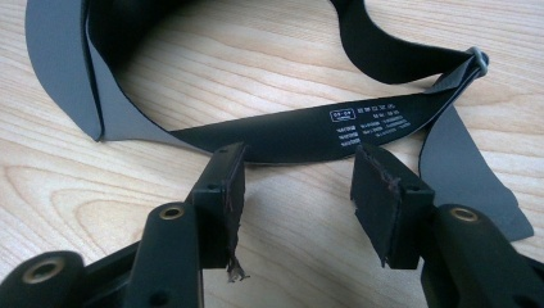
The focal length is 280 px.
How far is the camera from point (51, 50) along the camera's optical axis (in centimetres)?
11.4

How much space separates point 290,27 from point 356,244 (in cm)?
12.9

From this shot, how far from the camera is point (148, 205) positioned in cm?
11.4

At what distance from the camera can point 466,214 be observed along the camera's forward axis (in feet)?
0.209

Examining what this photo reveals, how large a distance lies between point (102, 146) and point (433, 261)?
137mm

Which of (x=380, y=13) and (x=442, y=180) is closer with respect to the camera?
(x=442, y=180)

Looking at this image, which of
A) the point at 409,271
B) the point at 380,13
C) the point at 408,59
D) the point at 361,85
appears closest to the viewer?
the point at 409,271

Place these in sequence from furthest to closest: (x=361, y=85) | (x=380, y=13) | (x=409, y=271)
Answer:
(x=380, y=13), (x=361, y=85), (x=409, y=271)

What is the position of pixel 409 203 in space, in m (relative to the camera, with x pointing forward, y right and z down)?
(0.066, 0.033, 0.012)

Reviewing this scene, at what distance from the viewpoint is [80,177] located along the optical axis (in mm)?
122

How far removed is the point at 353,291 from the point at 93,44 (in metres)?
0.129

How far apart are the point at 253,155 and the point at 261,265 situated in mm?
43

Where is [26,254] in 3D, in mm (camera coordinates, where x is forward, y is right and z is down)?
(106, -94, 39)

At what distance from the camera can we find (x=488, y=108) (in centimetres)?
12.9

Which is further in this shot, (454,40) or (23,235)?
(454,40)

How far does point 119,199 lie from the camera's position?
116mm

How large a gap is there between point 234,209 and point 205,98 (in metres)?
0.083

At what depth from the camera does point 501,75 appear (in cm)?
13.9

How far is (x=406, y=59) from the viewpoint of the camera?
0.120 metres

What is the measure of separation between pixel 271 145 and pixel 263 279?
5.3 centimetres

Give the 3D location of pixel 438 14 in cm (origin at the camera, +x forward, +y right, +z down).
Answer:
(16.6, 10.0, -8.3)

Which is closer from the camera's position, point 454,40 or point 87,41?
point 87,41

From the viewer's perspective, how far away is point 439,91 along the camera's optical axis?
11.7 cm
